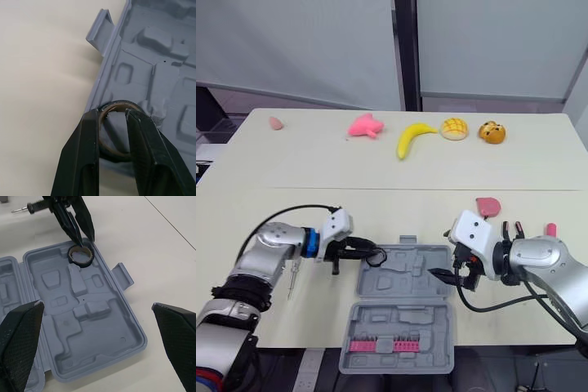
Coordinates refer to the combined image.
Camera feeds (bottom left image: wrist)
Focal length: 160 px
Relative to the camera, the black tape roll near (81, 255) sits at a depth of 263 mm.
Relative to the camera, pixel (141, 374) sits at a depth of 198 mm.
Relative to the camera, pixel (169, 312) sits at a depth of 86 mm.
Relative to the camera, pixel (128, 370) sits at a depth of 199 mm.
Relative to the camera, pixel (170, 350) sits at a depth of 85 mm.
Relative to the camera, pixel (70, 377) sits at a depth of 167 mm.
